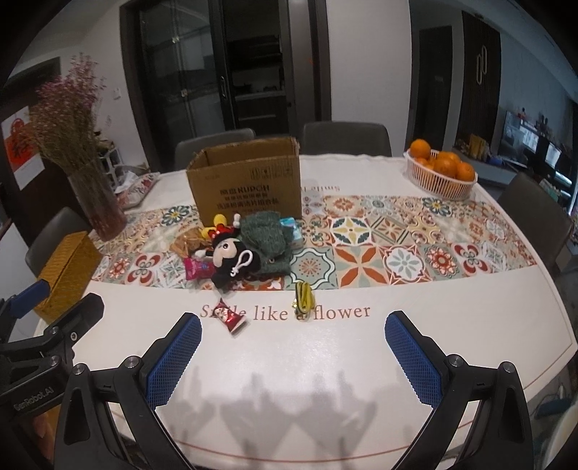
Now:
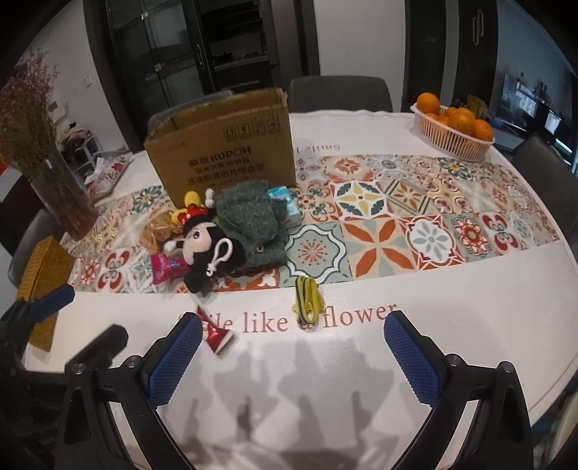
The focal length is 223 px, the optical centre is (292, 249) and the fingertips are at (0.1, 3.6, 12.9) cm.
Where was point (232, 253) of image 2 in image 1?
[252, 260]
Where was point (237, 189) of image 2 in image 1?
[257, 216]
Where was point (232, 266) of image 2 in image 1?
[249, 272]
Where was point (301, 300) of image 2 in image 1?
[299, 298]
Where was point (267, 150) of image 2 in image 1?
[282, 189]
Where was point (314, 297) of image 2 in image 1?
[308, 297]
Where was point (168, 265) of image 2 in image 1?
[199, 266]
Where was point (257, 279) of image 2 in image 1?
[267, 283]
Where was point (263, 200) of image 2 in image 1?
[276, 226]
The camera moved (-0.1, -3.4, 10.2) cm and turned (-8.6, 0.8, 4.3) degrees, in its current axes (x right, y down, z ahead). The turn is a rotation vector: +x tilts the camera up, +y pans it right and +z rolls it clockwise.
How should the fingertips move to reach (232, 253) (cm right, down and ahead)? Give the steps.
Same point in image 1: (252, 260)
Lens distortion: small
Without the rotation = (252, 260) rotated by (8.6, -0.8, -4.3) degrees = (248, 230)
Shift in y = 230 - 253 = -23 px
Pixels from centre = 230 - 249 = -19 px
Depth = (focal length * move down - pixels from centre * move ahead) / shift = (223 * (-3.4) - (-19) * 10.2) / (-23) = (-758.2 - (-193.8)) / (-23) = -564.4 / (-23) = 24.5 cm
Right of the camera = (x - centre x) * depth / focal length = (232 - 292) * 24.5 / 223 = -6.6 cm
Down from the camera = (y - centre y) * depth / focal length = (253 - 249) * 24.5 / 223 = 0.4 cm
From the fingertips = (right, down, depth) - fingertips = (-6.6, 0.4, 24.5) - (0.1, 3.6, 12.9) = (-6.7, -3.2, 11.6) cm
Would closing now pinch that exact spot? no
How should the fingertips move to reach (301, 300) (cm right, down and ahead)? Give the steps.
Same point in image 1: (299, 298)
Lens distortion: small
Without the rotation = (299, 298) rotated by (8.6, -0.8, -4.3) degrees = (298, 263)
Shift in y = 263 - 300 = -37 px
Pixels from centre = 263 - 249 = 14 px
Depth = (focal length * move down - pixels from centre * move ahead) / shift = (223 * (-3.4) - 14 * 10.2) / (-37) = (-758.2 - 142.8) / (-37) = -901 / (-37) = 24.4 cm
Right of the camera = (x - centre x) * depth / focal length = (301 - 292) * 24.4 / 223 = 1.0 cm
Down from the camera = (y - centre y) * depth / focal length = (300 - 249) * 24.4 / 223 = 5.6 cm
From the fingertips = (right, down, depth) - fingertips = (1.0, 5.6, 24.4) - (0.1, 3.6, 12.9) = (0.9, 2.0, 11.5) cm
Would closing now pinch that exact spot? no
